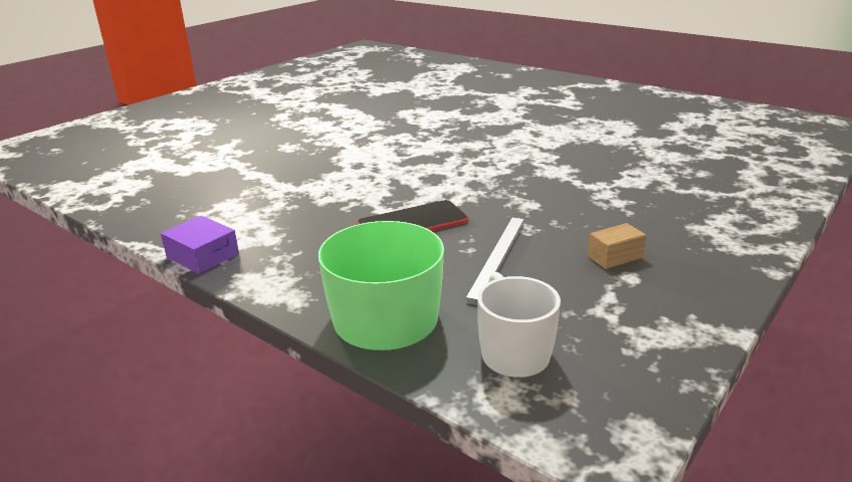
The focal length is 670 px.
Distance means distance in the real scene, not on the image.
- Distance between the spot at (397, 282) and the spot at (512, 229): 293mm
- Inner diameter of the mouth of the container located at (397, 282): 126mm
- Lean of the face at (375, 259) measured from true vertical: 6 degrees
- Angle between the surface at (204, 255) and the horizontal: 90 degrees
